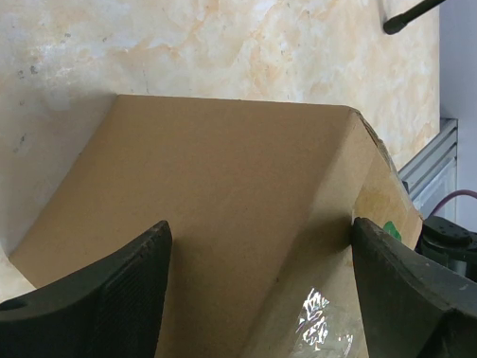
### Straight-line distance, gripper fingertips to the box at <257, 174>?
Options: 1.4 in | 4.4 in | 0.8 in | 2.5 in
0.8 in

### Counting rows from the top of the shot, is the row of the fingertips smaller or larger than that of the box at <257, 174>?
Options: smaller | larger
larger

